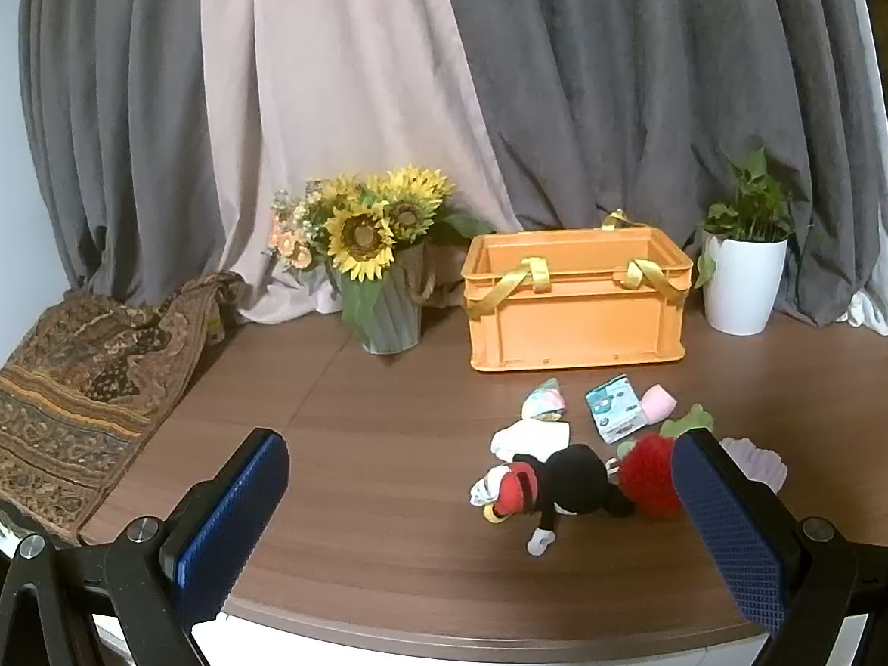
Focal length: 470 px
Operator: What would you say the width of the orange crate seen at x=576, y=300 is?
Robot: Around 283 mm
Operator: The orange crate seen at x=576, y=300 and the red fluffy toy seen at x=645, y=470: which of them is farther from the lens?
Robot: The orange crate
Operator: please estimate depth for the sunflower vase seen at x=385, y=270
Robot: Around 566 mm
